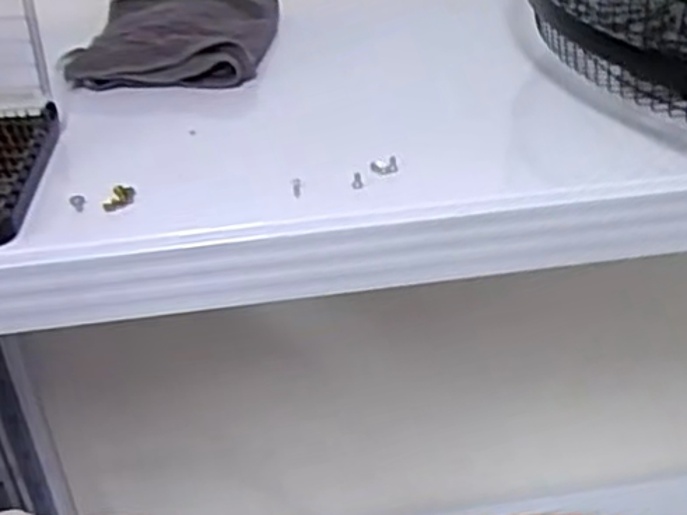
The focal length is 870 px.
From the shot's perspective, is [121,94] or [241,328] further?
[241,328]

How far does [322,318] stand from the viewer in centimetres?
113.0

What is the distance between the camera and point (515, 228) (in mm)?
541

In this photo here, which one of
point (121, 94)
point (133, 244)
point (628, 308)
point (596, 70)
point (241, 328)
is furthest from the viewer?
point (628, 308)

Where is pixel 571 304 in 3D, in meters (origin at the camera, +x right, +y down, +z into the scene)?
(0.324, 0.067, 1.233)

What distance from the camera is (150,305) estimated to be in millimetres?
534

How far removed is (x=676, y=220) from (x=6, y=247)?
417mm

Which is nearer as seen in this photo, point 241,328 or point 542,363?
point 241,328

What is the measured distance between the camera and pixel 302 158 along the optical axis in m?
0.716

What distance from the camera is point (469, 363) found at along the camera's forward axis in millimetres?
1257

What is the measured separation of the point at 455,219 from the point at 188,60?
0.284 metres

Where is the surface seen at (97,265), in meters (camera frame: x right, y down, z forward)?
(-0.147, 0.005, 0.517)

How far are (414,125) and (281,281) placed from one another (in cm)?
24.4

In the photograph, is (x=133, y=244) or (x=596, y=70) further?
(x=596, y=70)

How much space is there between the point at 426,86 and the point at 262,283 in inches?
11.46

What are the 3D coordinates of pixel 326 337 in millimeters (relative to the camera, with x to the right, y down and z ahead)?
(-22, 105, 1131)

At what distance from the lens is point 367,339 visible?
1.188 meters

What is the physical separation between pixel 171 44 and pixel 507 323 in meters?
0.711

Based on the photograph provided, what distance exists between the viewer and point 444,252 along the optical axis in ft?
1.786

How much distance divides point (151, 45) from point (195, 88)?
0.172 ft

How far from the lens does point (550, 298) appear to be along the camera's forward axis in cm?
122.8

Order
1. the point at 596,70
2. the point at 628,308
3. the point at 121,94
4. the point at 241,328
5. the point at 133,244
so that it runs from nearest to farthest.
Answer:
the point at 133,244 < the point at 596,70 < the point at 121,94 < the point at 241,328 < the point at 628,308

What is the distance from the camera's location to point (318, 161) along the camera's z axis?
27.98 inches
